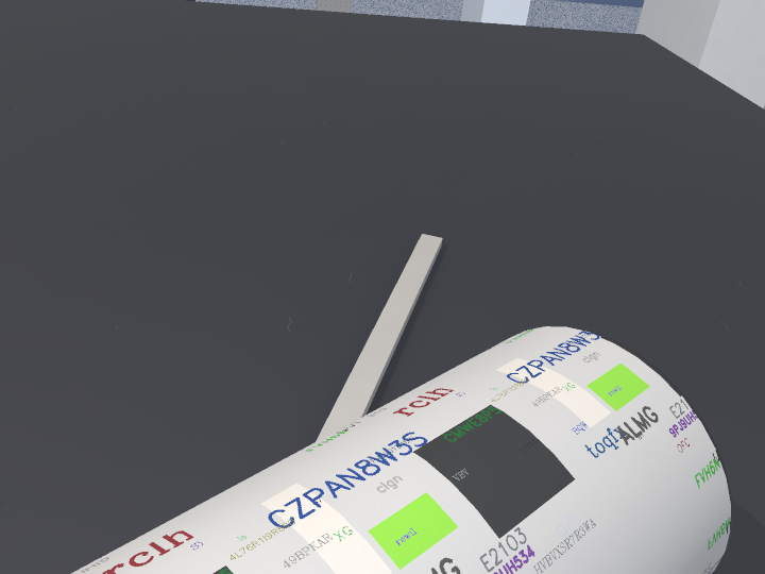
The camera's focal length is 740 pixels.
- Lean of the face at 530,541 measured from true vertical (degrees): 59
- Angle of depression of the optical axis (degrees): 32
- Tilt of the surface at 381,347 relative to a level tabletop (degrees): 0
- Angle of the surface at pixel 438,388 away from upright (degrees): 56
